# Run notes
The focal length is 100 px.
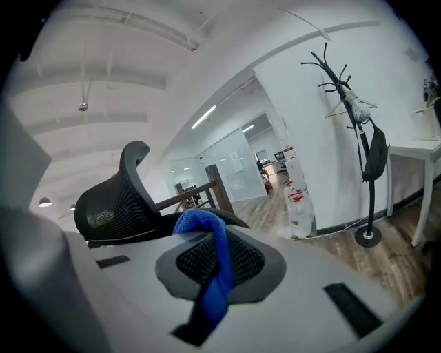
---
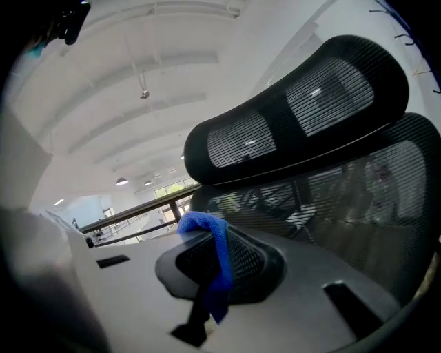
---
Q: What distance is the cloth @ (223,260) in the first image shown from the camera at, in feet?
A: The depth at the cloth @ (223,260) in the first image shown is 0.3 feet.
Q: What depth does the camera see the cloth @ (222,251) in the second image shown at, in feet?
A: The range from the camera to the cloth @ (222,251) in the second image shown is 0.3 feet.
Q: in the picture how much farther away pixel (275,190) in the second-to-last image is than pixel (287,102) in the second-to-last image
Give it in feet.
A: From the camera, pixel (275,190) in the second-to-last image is more distant than pixel (287,102) in the second-to-last image by 8.2 feet.
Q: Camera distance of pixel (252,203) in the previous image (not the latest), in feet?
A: From the lens, pixel (252,203) in the previous image (not the latest) is about 9.8 feet away.
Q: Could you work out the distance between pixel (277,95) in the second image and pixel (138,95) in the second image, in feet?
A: Measured in 3D, the distance from pixel (277,95) in the second image to pixel (138,95) in the second image is 11.8 feet.
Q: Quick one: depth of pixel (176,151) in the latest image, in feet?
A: The camera is separated from pixel (176,151) in the latest image by 18.9 feet.
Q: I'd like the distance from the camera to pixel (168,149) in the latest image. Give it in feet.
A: The camera sees pixel (168,149) in the latest image at a depth of 17.5 feet.
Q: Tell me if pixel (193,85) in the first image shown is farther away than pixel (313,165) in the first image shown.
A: Yes.
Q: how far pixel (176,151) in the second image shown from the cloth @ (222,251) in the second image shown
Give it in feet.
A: The straight-line distance between pixel (176,151) in the second image shown and the cloth @ (222,251) in the second image shown is 21.2 feet.
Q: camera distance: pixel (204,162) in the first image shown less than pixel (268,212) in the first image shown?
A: No.
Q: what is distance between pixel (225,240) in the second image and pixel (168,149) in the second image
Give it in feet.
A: The vector from pixel (225,240) in the second image to pixel (168,149) in the second image has a length of 20.4 feet.
